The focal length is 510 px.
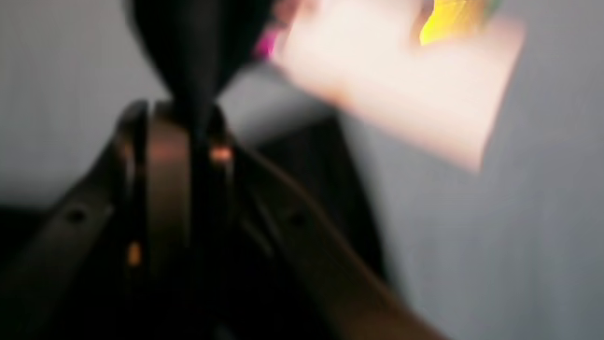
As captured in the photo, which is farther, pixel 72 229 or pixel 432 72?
pixel 432 72

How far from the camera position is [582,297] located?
325 millimetres

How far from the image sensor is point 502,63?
1.207 feet

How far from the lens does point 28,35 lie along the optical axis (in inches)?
11.76

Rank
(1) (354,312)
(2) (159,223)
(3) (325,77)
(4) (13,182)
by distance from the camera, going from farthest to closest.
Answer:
(3) (325,77) > (4) (13,182) > (2) (159,223) > (1) (354,312)

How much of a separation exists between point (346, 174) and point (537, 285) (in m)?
0.12

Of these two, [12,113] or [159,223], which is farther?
[12,113]

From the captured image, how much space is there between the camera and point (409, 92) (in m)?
0.34

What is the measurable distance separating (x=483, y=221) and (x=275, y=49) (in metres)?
0.16

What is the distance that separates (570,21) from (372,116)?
0.531 feet

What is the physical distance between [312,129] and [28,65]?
18.1 centimetres

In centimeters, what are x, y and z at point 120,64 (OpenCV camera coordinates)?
(-11.4, -6.7, 30.7)

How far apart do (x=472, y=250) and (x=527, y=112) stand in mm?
101

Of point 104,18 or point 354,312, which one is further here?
point 104,18

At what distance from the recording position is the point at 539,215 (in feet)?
1.10

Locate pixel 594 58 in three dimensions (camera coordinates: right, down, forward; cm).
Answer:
(18.6, -7.4, 38.5)

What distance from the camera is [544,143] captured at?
0.35 m

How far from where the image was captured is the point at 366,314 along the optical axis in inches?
2.61

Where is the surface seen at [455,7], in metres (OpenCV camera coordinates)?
(0.099, -0.110, 0.375)

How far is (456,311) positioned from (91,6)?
0.939 ft

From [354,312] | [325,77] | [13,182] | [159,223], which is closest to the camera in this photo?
[354,312]

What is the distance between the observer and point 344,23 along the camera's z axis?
13.78 inches

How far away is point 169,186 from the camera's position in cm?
9.4
